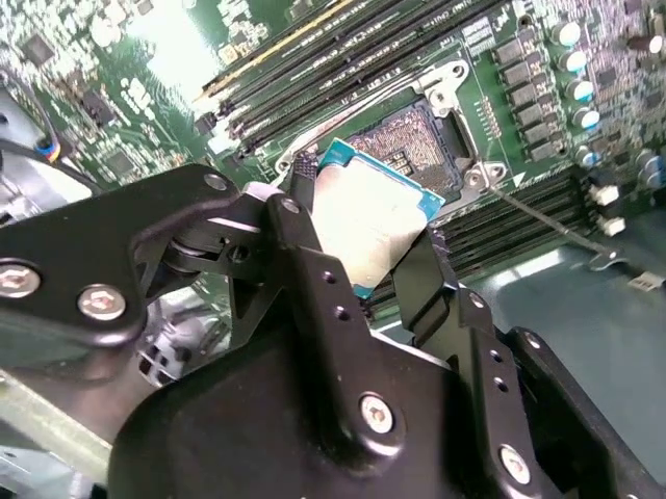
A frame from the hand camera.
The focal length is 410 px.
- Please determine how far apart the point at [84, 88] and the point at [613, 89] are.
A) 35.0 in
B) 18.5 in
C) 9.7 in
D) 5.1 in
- C) 9.7 in
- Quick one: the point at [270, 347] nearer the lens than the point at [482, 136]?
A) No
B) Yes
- B) Yes
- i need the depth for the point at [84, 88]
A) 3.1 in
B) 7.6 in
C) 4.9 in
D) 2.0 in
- B) 7.6 in
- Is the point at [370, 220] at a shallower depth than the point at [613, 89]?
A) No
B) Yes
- B) Yes
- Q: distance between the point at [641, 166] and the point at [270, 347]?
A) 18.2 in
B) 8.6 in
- B) 8.6 in
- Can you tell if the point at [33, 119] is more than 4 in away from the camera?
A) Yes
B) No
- A) Yes
